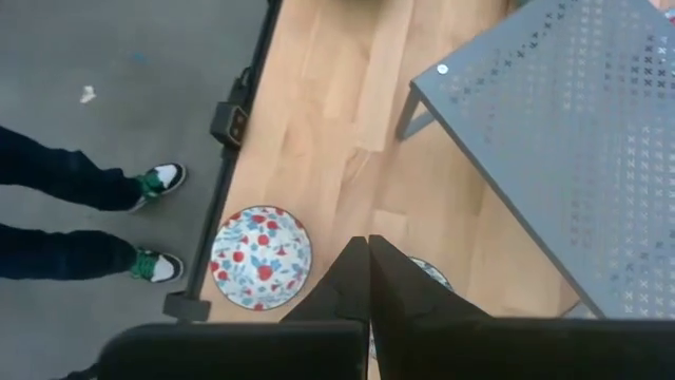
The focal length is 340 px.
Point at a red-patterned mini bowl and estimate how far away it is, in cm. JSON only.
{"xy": [261, 249], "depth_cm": 43.7}
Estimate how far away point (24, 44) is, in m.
1.544
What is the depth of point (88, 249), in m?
0.994
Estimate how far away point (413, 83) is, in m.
0.325
